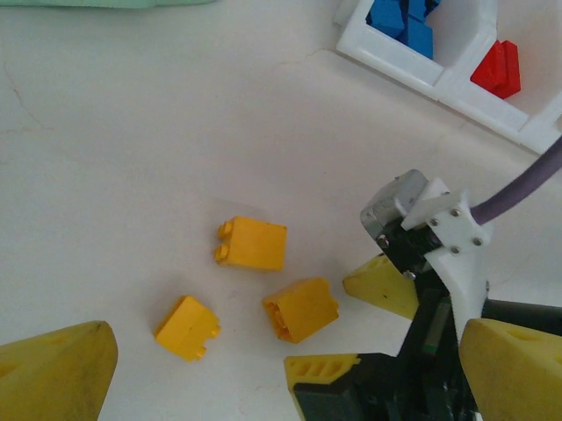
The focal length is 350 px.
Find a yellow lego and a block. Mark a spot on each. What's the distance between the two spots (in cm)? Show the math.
Yellow lego: pixel (252, 245), depth ≈ 23.1 cm
Block: pixel (303, 307), depth ≈ 23.5 cm
Gap in the image plane ≈ 5.5 cm
Depth gap = 23.5 - 23.1 = 0.4 cm
Distance = sqrt(gap in the image plane^2 + depth gap^2) = sqrt(5.5^2 + 0.4^2) = 5.5 cm
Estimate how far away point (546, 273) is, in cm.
38.7
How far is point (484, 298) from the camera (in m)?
0.172
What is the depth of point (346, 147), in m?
0.318
